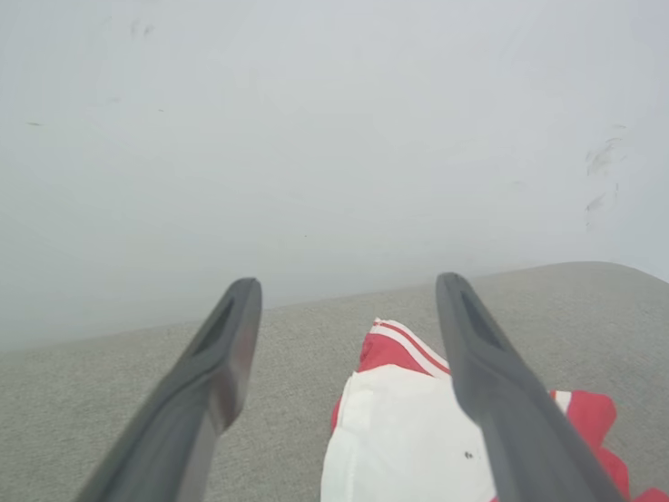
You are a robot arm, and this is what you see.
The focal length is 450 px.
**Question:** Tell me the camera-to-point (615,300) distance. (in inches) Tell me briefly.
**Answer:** Point (615,300) sits about 19.4 inches away.

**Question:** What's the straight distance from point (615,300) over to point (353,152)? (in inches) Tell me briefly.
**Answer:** 14.4 inches

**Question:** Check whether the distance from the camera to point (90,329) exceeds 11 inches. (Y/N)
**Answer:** Y.

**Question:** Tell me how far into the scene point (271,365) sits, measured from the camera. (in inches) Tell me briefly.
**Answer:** It's roughly 14.1 inches from the lens.

